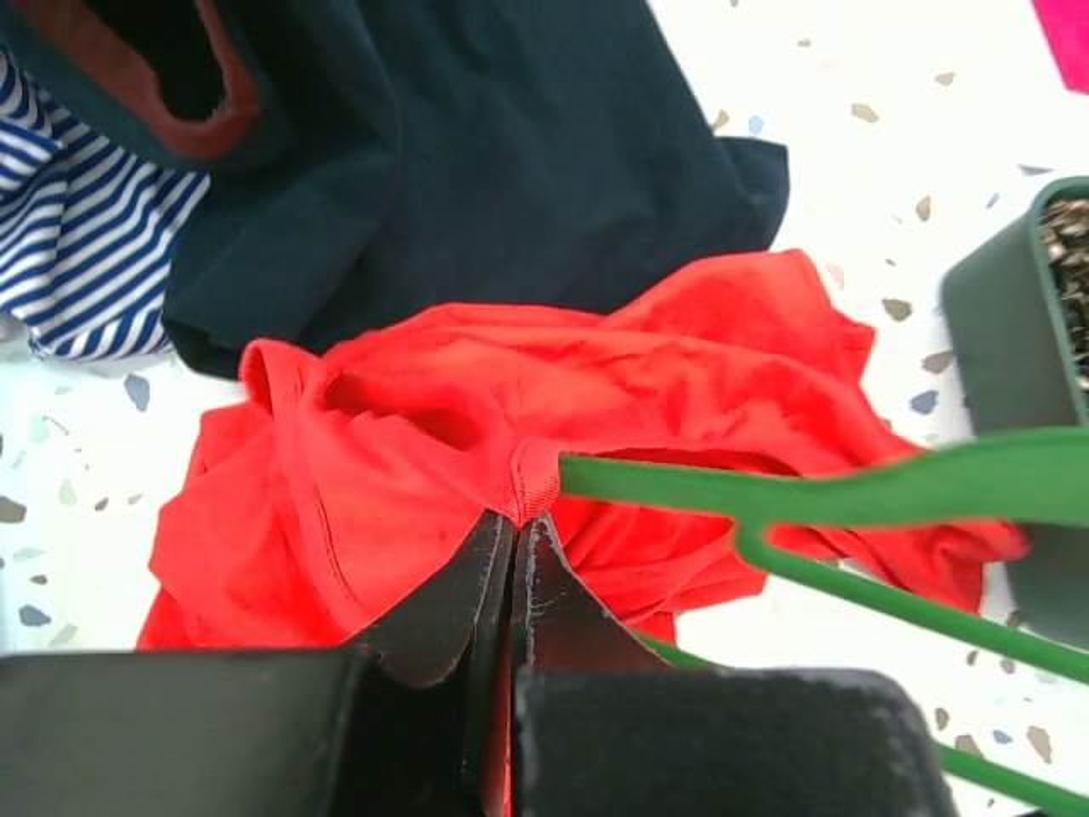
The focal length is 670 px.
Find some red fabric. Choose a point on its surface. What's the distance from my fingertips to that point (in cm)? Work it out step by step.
Where the fingertips would meet: pixel (518, 523), depth ~ 14.8 cm
Red fabric: pixel (259, 535), depth ~ 28.2 cm
Forward = object depth - fingertip depth = 28.2 - 14.8 = 13.4 cm
Right of the fingertips ~ -11.8 cm
Down from the fingertips ~ 2.7 cm
Total distance = sqrt(forward**2 + right**2 + down**2) = sqrt(13.4**2 + (-11.8)**2 + 2.7**2) = 18.1 cm
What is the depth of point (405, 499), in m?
0.195
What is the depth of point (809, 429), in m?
0.336
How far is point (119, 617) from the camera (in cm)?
32.8
